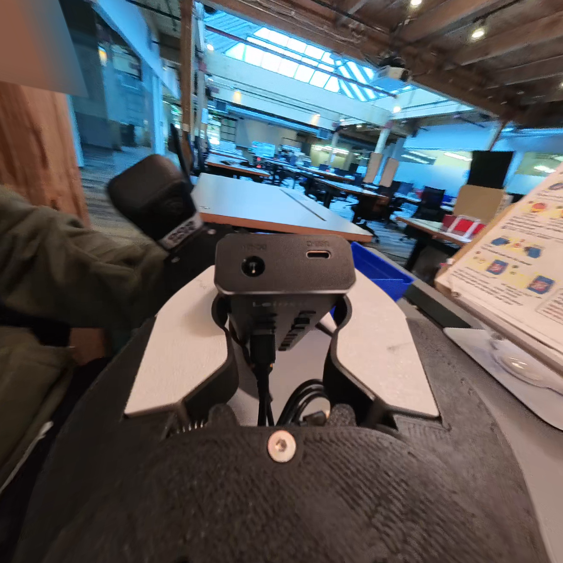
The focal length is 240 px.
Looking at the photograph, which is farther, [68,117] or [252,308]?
[68,117]

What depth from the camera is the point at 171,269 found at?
20.5 cm

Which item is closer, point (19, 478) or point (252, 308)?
point (252, 308)

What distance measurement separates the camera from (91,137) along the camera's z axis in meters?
4.37

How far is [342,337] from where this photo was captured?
0.267ft

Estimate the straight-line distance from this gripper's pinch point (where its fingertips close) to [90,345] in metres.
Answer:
1.05

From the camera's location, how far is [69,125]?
0.68 m

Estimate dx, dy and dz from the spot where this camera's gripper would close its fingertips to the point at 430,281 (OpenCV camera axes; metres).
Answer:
(1.695, 0.013, 2.552)

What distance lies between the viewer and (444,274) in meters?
0.47

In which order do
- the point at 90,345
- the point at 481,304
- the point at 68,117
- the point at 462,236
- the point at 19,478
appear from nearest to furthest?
the point at 19,478
the point at 481,304
the point at 68,117
the point at 90,345
the point at 462,236

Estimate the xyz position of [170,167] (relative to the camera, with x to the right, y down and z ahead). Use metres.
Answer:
(-0.066, -0.067, 0.140)

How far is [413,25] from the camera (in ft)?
12.85

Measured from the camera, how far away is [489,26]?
374.8 cm

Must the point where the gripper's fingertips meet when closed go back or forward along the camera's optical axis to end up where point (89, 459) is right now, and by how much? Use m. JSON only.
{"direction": "back", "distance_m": 0.094}

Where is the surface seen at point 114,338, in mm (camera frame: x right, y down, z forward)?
(-656, 223, 929)

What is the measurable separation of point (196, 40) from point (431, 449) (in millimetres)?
6727

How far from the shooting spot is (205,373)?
69 mm

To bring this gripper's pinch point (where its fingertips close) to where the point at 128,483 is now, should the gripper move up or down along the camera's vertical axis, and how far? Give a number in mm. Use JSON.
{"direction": "down", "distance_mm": 46}

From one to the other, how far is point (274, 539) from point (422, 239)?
2.52 metres

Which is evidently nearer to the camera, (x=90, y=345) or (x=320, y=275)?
(x=320, y=275)

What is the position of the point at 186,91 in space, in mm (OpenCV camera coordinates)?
(-1721, -3444, 4284)

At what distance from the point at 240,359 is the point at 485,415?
28.2cm

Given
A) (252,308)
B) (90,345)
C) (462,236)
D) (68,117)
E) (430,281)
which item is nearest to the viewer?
(252,308)

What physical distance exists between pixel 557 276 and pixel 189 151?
500.2cm

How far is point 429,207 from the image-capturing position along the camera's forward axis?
417.5 cm

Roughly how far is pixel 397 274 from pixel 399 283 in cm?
5.5

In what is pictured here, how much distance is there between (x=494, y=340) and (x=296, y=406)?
512 mm
